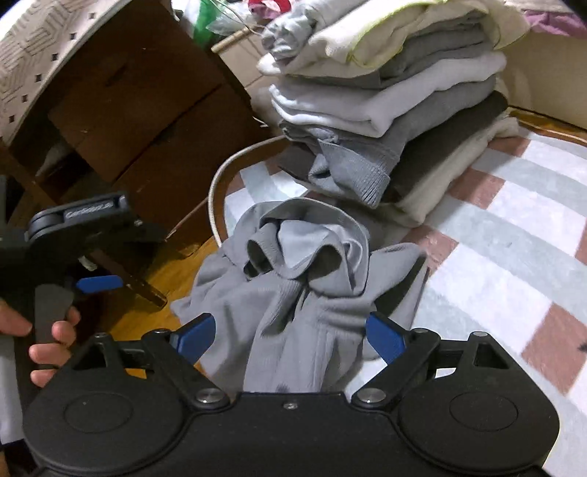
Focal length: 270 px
Query: What distance separates the spot at column 170, row 132 from the checked rug near column 513, row 235?
1: 63 cm 2: 132 cm
Result: 1: 63 cm
Query: What distance separates the spot at column 228, row 289 from the spot at column 141, row 102?
1: 43 cm 2: 81 cm
Result: 1: 43 cm
Query: What distance separates the spot at column 408, row 294 from the spot at column 276, row 309?
1: 26 cm 2: 14 cm
Result: 2: 14 cm
Query: What distance separates the spot at column 335, row 42 from the spot at column 345, row 106?
1: 77 cm 2: 9 cm 3: 37 cm 4: 18 cm
Result: 2: 9 cm
Query: So how far away from us is the checked rug near column 513, row 235 in this picture?
1: 7 cm 2: 43 cm 3: 13 cm 4: 24 cm
Result: 4: 24 cm
Query: is the spot at column 335, row 42 behind the spot at column 141, row 102 depth-wise
1: No 2: Yes
Result: 1: No
